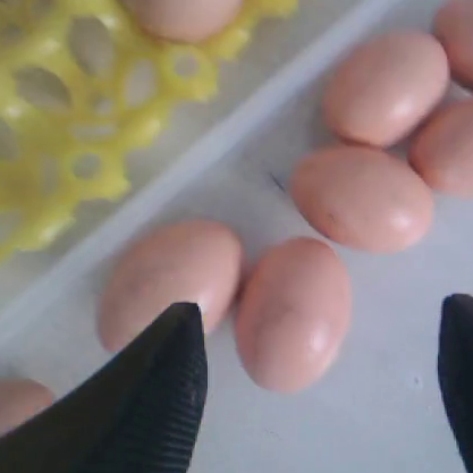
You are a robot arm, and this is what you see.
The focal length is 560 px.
Estimate how far from the lens the brown egg at column 294, row 314 is.
A: 59 centimetres
B: 41 centimetres
C: 28 centimetres
D: 20 centimetres
D
How wide should I open the fingers to get around the brown egg at column 294, row 314?
A: 6 centimetres
B: 4 centimetres
B
Let me know the length of the brown egg at column 294, row 314.
A: 2 centimetres
B: 6 centimetres
C: 4 centimetres
D: 9 centimetres
B
